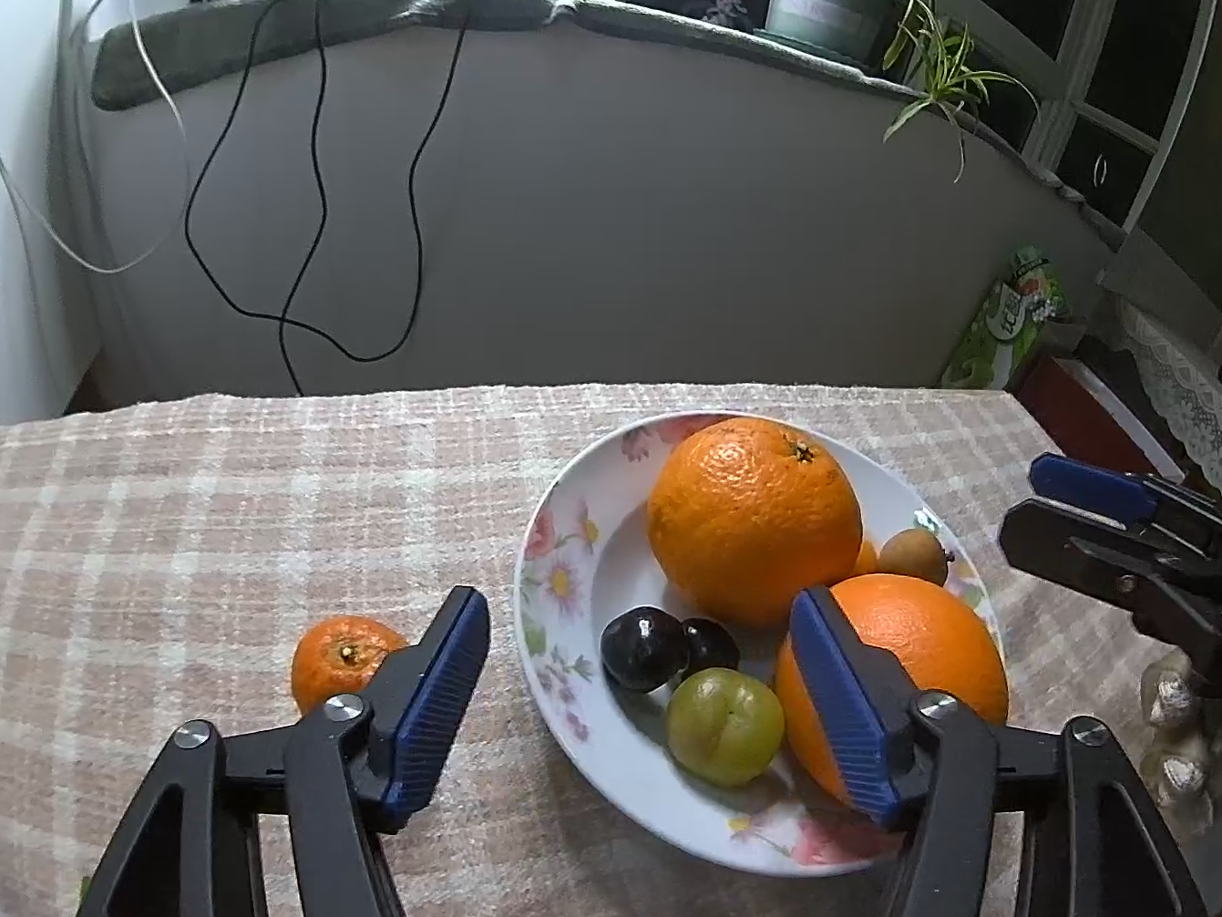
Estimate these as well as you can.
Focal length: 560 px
Could you check which is nearer to the camera, the full small mandarin @ x=338, y=660 or the floral plate @ x=561, y=573?
The full small mandarin is closest.

Who is nearer to the camera, the green plum @ x=725, y=724 or the checked tablecloth @ x=197, y=500?
That would be the green plum.

To pick up the dark plum @ x=643, y=651, how wide is it across?
Something like 2.5 centimeters.

what depth is the dark plum @ x=643, y=651 at
That's 14.9 centimeters.

